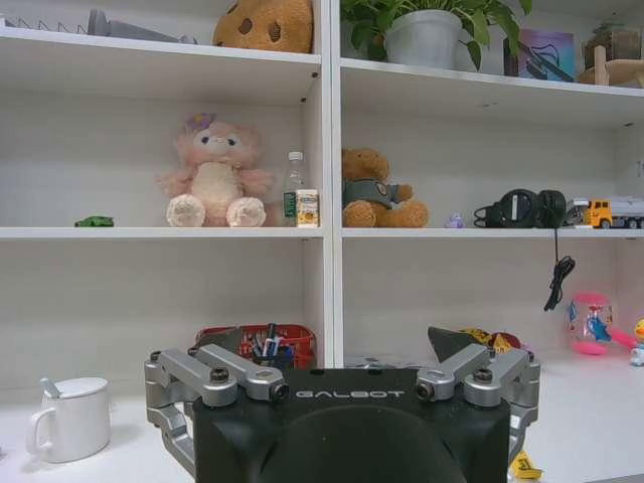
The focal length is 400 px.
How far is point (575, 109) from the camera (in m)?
1.04
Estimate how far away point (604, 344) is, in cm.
107.5
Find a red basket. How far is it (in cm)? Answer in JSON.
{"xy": [259, 345], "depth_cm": 76.6}
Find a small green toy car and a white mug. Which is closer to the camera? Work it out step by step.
Small green toy car: at (96, 222), depth ≈ 72.4 cm
White mug: at (73, 417), depth ≈ 56.3 cm
Comparison: 56.3 < 72.4
Closer to the camera: white mug
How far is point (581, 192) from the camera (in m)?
1.20
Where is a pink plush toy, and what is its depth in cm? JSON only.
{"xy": [213, 185], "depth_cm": 82.6}
